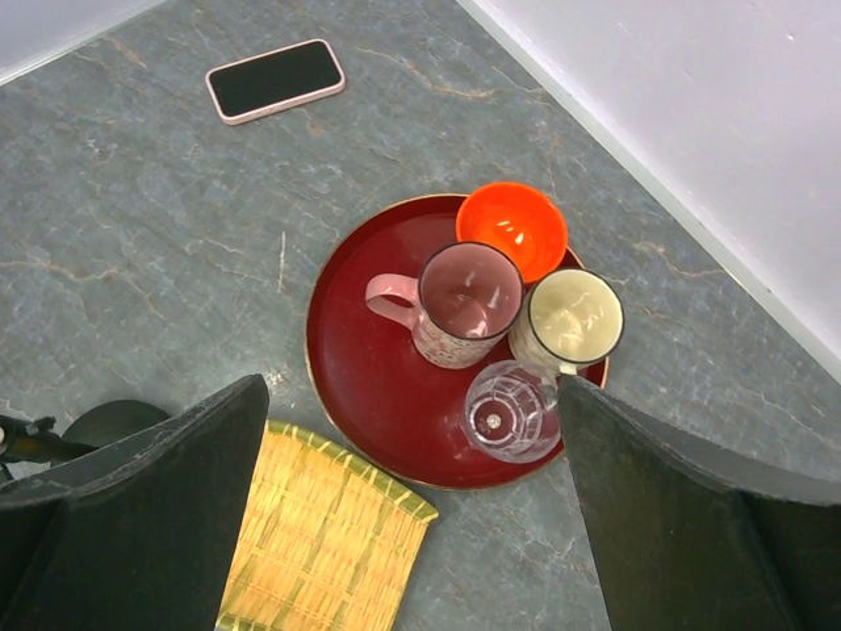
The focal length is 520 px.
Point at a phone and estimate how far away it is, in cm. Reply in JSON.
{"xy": [258, 86], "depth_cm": 60.1}
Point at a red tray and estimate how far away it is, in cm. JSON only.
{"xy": [396, 404], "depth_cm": 50.1}
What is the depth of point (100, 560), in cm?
7.2
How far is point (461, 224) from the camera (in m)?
0.50
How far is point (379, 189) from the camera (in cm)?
57.7
